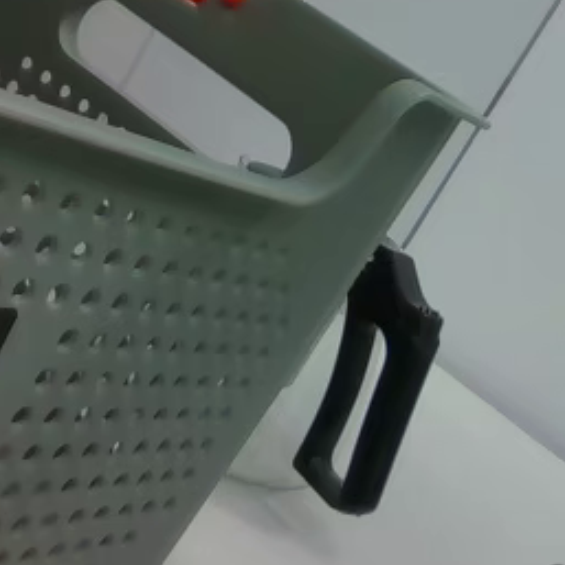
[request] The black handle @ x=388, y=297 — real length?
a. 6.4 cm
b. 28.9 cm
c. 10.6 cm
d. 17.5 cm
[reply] c
